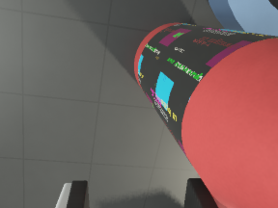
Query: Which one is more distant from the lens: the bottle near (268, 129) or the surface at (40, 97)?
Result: The surface at (40, 97).
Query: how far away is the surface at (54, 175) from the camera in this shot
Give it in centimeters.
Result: Around 19.2 cm.
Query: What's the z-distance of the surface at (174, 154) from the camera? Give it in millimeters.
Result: Around 205 mm.
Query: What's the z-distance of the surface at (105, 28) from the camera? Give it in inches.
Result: Around 6.3 in.
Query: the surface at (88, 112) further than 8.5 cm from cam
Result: Yes.
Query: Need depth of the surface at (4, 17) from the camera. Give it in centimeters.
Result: Around 14.8 cm.
